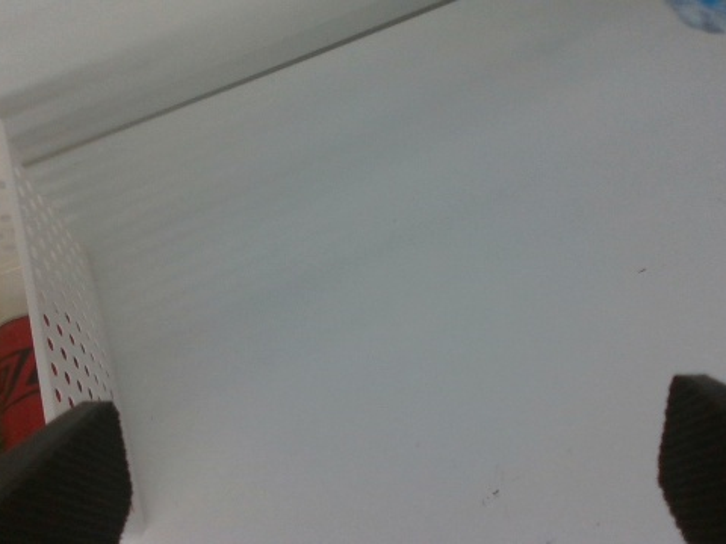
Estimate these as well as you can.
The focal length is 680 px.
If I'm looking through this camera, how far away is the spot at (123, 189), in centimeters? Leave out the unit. 57.1
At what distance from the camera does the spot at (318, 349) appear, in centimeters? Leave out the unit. 49.3
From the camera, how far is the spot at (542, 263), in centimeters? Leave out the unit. 50.5
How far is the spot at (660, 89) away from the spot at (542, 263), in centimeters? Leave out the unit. 19.2
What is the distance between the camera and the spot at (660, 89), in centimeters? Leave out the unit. 56.4
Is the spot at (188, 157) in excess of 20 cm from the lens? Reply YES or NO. YES
